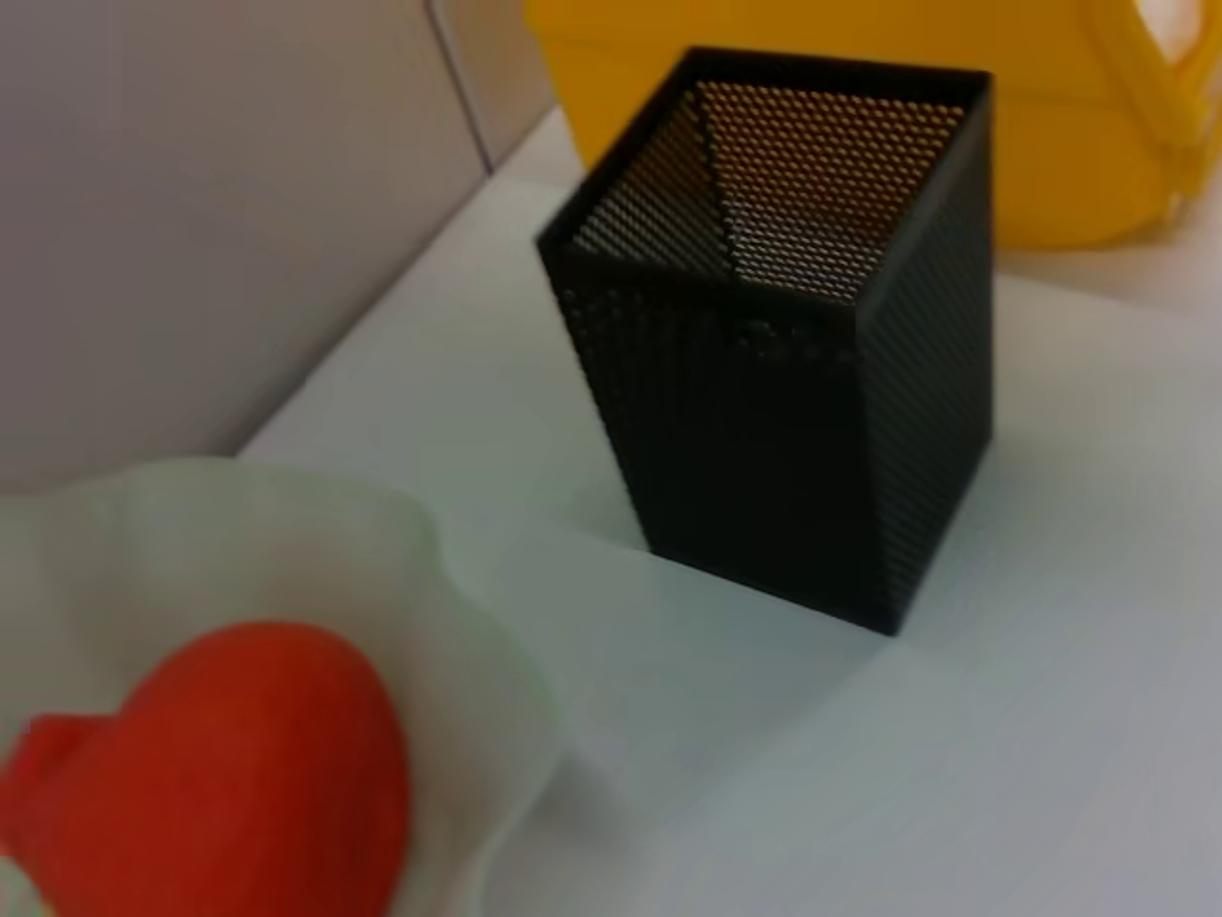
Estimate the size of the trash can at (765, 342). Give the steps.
True size ≈ 12.7 cm
Edges: (765, 54), (765, 589)
Size in pixels = 589 - 54 = 535 px
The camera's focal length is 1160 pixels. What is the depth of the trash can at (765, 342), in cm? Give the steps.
Distance from the camera = focal length × true size / size in pixels = 1160 × 12.7 / 535 = 27.5 cm
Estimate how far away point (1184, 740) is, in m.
0.250
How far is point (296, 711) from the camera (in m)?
0.235
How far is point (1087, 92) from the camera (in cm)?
29.2
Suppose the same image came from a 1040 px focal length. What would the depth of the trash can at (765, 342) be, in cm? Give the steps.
Distance from the camera = focal length × true size / size in pixels = 1040 × 12.7 / 535 = 24.7 cm
